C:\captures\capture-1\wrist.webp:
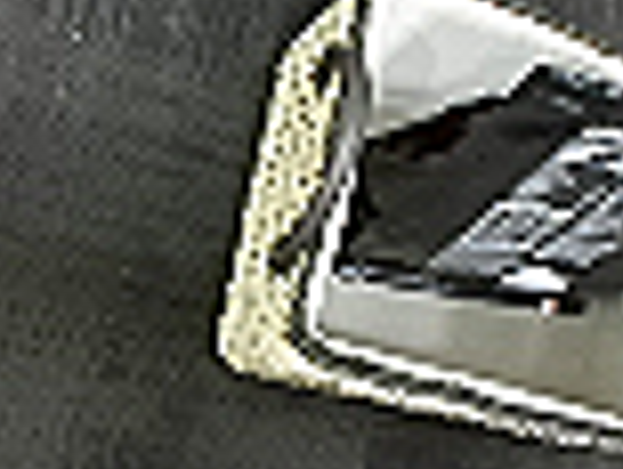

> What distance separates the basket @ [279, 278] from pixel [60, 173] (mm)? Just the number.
203
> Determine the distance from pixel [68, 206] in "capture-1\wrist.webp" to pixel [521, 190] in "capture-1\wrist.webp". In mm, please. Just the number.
336
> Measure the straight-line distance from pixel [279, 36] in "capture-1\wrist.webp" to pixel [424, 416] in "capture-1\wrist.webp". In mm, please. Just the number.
363
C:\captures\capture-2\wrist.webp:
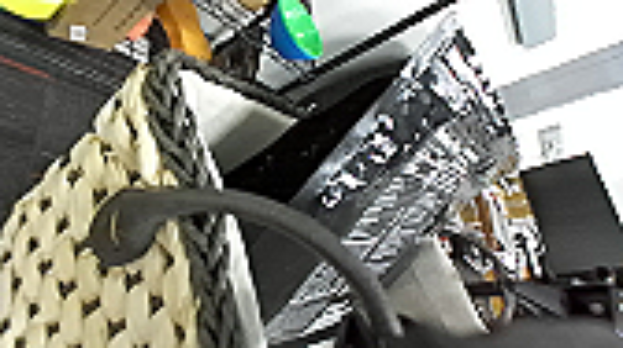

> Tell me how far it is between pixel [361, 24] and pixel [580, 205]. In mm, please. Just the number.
1489
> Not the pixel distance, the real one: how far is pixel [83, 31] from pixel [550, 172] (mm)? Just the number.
2139
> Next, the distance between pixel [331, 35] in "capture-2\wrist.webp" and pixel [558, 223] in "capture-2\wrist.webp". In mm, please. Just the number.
1541
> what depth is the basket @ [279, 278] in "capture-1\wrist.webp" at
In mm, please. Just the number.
485
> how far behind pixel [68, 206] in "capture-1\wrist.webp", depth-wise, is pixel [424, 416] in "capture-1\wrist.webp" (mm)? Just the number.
92
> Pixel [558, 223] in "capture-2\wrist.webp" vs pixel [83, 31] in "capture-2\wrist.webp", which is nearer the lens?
pixel [83, 31] in "capture-2\wrist.webp"
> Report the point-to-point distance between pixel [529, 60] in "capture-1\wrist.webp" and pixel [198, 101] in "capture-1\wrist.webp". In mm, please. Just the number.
265
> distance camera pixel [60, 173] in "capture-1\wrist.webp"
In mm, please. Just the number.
562
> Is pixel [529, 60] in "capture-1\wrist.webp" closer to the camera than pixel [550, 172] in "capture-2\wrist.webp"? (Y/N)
Y
